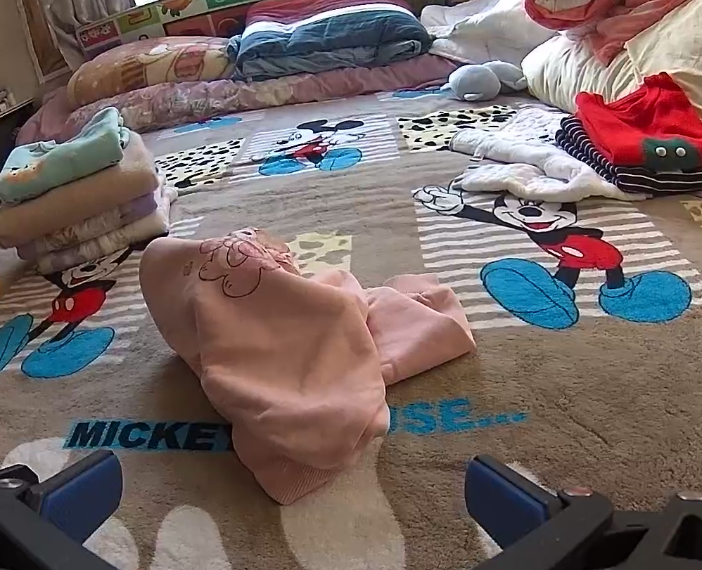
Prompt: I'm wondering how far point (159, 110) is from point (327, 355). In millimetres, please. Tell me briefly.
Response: The direct distance between point (327, 355) and point (159, 110) works out to 1360 millimetres.

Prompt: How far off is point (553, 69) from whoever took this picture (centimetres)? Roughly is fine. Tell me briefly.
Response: From the viewpoint of this photo, point (553, 69) is 103 centimetres away.

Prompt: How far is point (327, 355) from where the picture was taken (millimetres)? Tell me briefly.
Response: The range from the camera to point (327, 355) is 364 millimetres.

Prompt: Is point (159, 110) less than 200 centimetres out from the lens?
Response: Yes.

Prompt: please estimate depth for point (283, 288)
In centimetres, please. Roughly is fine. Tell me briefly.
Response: The depth of point (283, 288) is 38 centimetres.

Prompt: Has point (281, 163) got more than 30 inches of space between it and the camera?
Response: Yes.

